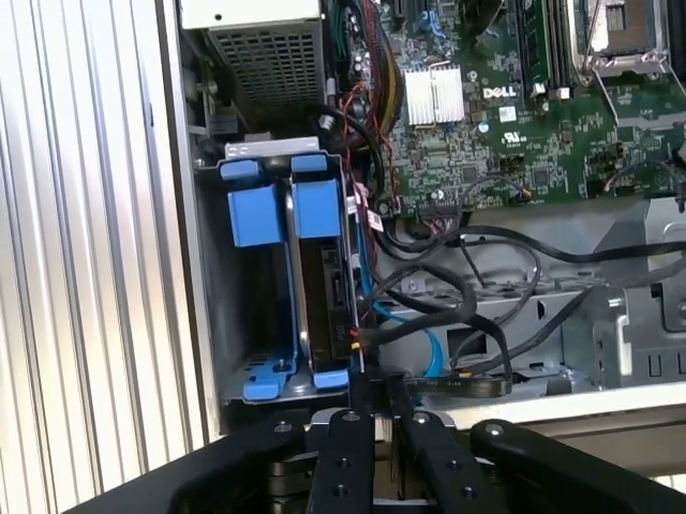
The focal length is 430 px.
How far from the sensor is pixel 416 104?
33.1 centimetres

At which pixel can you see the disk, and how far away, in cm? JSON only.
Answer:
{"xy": [322, 288], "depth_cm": 20.8}

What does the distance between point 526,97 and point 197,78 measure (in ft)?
0.853

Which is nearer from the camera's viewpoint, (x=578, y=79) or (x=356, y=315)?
(x=356, y=315)

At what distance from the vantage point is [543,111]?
341 millimetres

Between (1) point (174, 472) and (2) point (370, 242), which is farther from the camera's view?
(2) point (370, 242)

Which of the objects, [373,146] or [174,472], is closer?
[174,472]

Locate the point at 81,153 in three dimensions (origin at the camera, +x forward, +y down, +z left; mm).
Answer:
(342, -89, 212)

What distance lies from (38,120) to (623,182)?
0.480 metres

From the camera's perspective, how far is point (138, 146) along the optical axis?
0.346 meters

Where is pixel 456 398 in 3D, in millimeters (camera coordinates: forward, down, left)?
(177, 57, -48)

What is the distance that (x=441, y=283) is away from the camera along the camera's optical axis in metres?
0.352

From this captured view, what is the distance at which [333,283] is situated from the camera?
20.8 centimetres

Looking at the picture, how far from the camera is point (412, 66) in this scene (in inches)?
13.23

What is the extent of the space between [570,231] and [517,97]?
0.120 meters

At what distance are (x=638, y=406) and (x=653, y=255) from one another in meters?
0.113

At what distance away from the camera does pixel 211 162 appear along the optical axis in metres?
0.207

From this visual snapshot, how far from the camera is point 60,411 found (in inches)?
13.49
